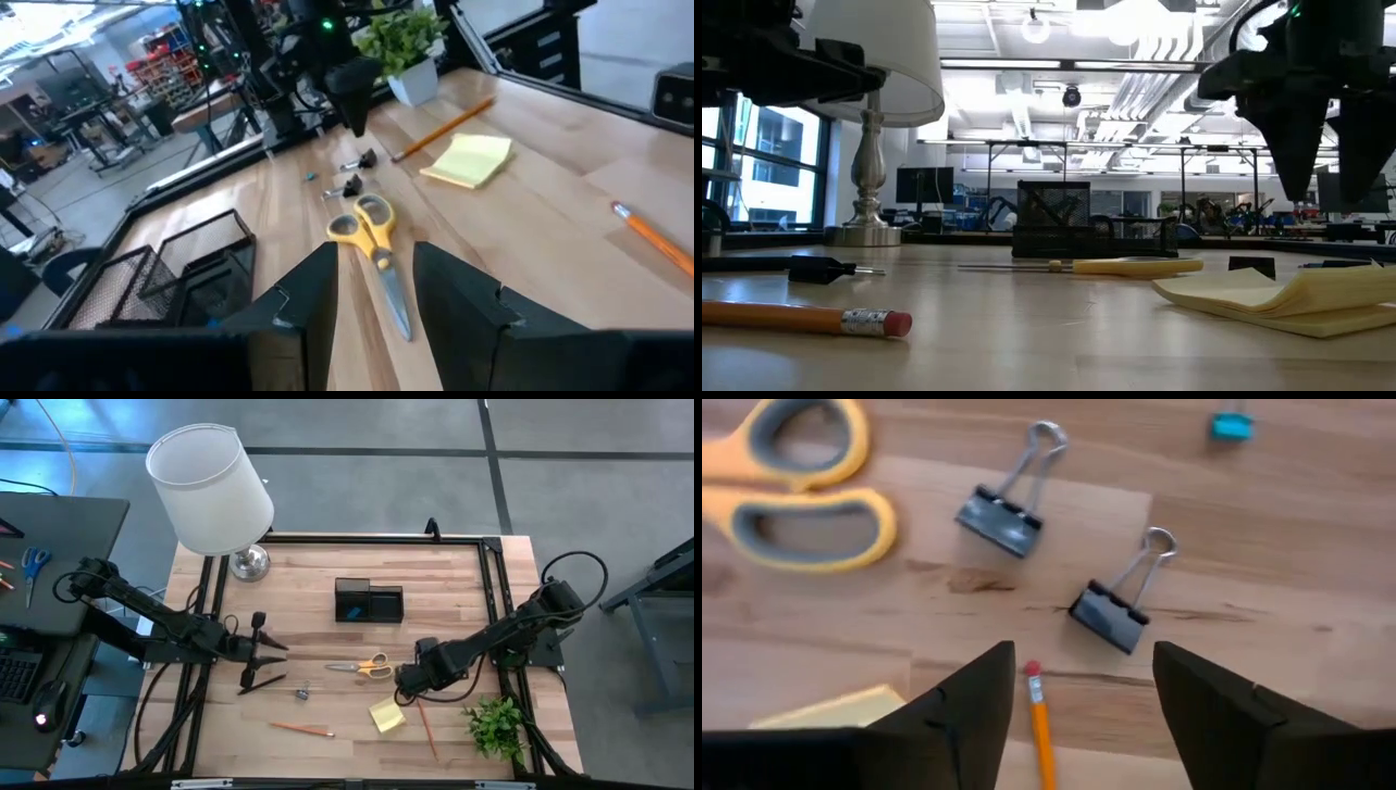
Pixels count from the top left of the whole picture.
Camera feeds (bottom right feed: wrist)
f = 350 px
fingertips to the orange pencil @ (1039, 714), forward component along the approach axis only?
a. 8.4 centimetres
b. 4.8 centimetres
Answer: b
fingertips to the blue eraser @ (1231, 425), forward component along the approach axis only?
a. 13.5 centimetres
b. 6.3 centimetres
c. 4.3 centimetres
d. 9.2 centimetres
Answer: b
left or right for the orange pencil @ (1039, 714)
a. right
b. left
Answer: b
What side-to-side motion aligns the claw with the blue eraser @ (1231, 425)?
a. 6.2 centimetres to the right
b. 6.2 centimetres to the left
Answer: a
